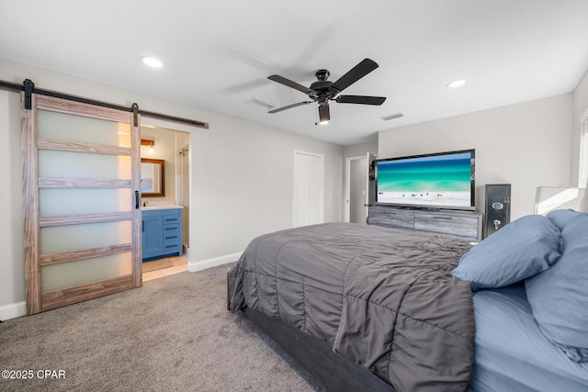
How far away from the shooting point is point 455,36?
1.78 m

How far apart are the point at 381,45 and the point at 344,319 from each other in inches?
85.0

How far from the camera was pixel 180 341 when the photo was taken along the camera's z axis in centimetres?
182

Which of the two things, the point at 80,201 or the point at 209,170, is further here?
the point at 209,170

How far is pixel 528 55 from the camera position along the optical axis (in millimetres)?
2012

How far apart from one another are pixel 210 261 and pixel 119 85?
8.88 feet

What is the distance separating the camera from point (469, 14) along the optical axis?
61.2 inches

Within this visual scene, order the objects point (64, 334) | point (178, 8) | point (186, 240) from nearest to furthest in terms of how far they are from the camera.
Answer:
1. point (178, 8)
2. point (64, 334)
3. point (186, 240)

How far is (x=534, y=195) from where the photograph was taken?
3.06 metres

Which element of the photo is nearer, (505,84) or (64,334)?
(64,334)

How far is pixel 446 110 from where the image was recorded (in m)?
3.46

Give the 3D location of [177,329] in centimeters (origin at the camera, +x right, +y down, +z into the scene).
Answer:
(-106, 121, 199)

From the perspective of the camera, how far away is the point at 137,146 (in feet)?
9.18

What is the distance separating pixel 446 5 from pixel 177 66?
2368mm

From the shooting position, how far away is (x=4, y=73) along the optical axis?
2.13m

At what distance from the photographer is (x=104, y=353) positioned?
66.3 inches

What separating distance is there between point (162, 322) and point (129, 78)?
8.81 feet

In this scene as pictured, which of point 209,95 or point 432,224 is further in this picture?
point 432,224

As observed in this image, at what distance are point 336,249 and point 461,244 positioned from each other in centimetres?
120

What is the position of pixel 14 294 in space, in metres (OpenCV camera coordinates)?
(-2.80, 0.98, 2.18)

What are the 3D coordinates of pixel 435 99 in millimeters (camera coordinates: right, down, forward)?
(1971, -1339, 3031)

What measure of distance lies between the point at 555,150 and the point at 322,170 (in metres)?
3.88

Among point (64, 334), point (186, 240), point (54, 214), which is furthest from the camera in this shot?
point (186, 240)
